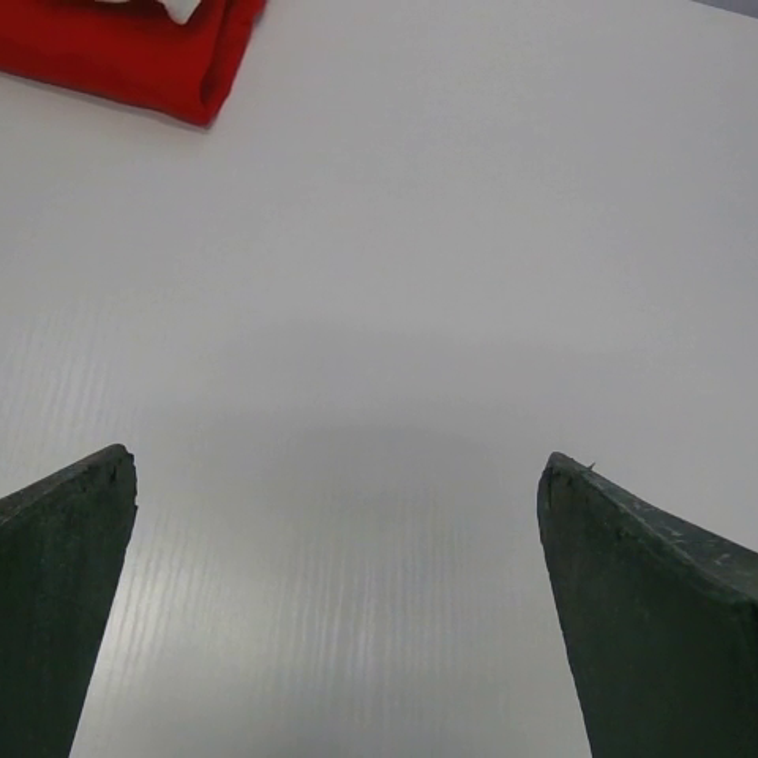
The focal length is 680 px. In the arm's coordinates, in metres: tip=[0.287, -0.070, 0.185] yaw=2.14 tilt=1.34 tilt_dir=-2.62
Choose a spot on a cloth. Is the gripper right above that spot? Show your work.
Cloth: pixel (112, 51)
Going straight down, the gripper lands at: (264, 586)
Error right in the picture ≈ -0.106 m
Error up in the picture ≈ 0.267 m
Picture right, in the arm's axes = (cos(yaw), sin(yaw)) = (cos(2.14), sin(2.14)) = (-0.539, 0.842)
Picture up, in the arm's axes = (-sin(yaw), cos(yaw)) = (-0.842, -0.539)
Move = error right · picture right + error up · picture up = -0.106 · (-0.539, 0.842) + 0.267 · (-0.842, -0.539) = (-0.168, -0.233) m
Goal = tip + move = (0.287, -0.070) + (-0.168, -0.233) = (0.119, -0.303) m
Length of the move = √((-0.168)² + (-0.233)²) = 0.287 m
Lined up (within 0.02 m)? 0.287 ≥ 0.02, so no
